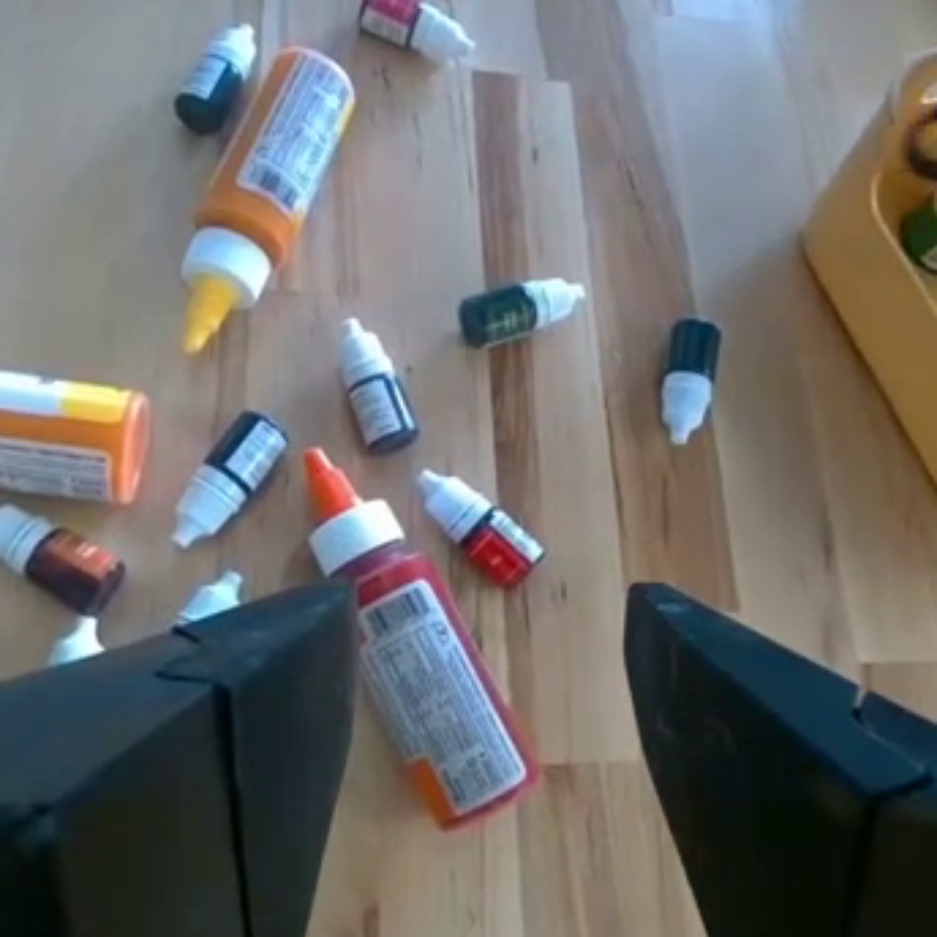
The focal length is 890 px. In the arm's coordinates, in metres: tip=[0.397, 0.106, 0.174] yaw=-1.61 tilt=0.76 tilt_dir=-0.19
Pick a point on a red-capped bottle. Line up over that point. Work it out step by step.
Red-capped bottle: at (423, 644)
Where the gripper would land: (369, 745)
Error right in the picture ≈ 0.012 m
Error up in the picture ≈ 0.025 m
Picture right, in the arm's axes = (cos(yaw), sin(yaw)) = (cos(-1.61), sin(-1.61)) = (-0.039, -0.999)
Picture up, in the arm's axes = (-sin(yaw), cos(yaw)) = (0.999, -0.039)
Move = error right · picture right + error up · picture up = 0.012 · (-0.039, -0.999) + 0.025 · (0.999, -0.039) = (0.025, -0.013) m
Target = tip + move = (0.397, 0.106) + (0.025, -0.013) = (0.422, 0.093) m
Distance to move = √(0.025² + (-0.013)²) = 0.028 m
Already lined up (within 0.02 m)? 0.028 ≥ 0.02, so no
